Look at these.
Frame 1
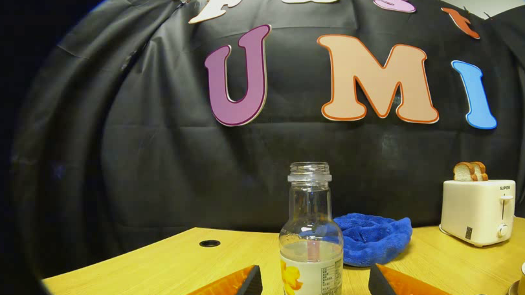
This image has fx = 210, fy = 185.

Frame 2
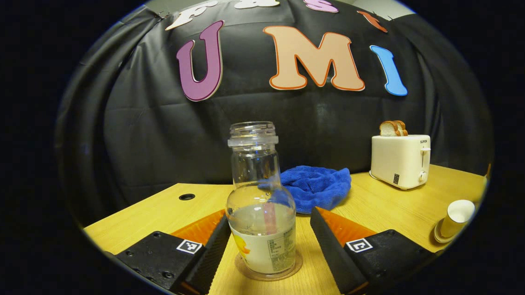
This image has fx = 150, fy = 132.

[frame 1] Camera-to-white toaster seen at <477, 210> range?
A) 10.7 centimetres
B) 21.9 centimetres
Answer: B
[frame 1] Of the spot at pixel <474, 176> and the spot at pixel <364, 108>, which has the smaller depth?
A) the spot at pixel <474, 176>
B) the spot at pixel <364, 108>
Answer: A
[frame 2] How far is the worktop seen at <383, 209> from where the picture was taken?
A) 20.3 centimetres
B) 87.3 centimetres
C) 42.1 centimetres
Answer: A
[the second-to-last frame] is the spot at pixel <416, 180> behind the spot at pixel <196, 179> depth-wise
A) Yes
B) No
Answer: B
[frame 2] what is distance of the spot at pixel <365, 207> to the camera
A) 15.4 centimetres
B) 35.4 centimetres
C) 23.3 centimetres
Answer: C
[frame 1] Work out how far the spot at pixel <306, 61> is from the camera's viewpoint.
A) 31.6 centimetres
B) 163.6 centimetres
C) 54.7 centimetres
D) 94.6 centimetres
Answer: C
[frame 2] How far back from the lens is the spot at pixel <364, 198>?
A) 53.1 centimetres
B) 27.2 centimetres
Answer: B
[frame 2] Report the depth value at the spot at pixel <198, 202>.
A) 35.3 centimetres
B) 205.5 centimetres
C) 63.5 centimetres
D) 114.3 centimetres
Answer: A
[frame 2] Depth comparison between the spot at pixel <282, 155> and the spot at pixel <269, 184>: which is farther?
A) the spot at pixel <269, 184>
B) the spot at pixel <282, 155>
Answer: B
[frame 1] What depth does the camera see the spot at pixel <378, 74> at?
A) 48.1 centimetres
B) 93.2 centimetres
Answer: A
